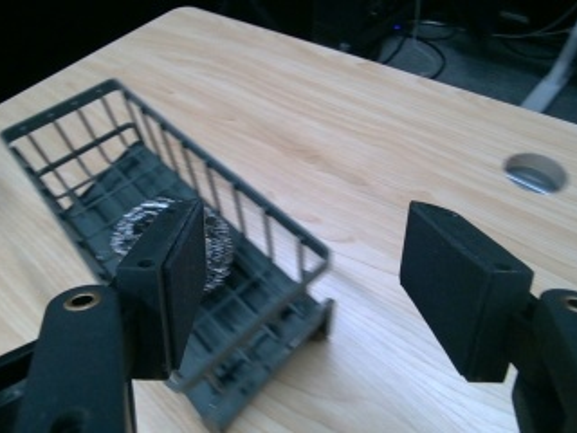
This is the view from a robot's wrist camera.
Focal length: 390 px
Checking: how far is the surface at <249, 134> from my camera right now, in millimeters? Its depth is about 400 millimeters.
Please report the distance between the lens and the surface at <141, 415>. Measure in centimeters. Estimated at 23.9 centimeters.
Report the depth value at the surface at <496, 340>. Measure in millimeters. Close to 76 millimeters.
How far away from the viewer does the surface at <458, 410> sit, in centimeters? Close to 23.1 centimeters.
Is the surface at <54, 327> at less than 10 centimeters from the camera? yes
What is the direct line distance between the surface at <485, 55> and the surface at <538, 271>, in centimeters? Estimated: 161.1 centimeters.
